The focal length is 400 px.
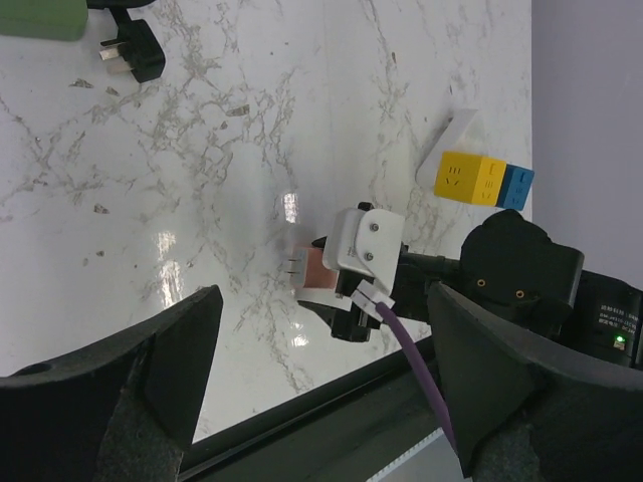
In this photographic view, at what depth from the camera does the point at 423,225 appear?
55.3 cm

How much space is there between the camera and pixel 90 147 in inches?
11.40

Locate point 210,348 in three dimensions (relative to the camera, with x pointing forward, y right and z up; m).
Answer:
(0.134, -0.040, -0.036)

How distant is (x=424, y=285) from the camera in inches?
12.00

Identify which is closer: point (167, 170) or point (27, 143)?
point (27, 143)

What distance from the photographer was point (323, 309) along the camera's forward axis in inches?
14.10

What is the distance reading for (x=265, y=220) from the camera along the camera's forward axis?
1.276 feet

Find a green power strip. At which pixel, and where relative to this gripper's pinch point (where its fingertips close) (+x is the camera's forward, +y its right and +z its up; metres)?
(40,18), offset (0.093, -0.176, 0.158)

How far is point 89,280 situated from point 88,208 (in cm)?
5.4

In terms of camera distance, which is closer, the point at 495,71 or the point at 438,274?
the point at 438,274

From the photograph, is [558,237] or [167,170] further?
[558,237]

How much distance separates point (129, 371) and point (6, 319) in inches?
10.11

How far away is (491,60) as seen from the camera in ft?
2.128

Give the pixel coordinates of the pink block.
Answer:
[319, 273]

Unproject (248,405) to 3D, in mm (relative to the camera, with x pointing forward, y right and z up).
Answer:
(389, -78, -162)

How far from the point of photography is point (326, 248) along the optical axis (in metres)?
0.264

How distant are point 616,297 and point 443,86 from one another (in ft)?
1.313

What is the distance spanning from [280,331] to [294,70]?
269 millimetres

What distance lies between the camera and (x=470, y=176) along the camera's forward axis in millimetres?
474
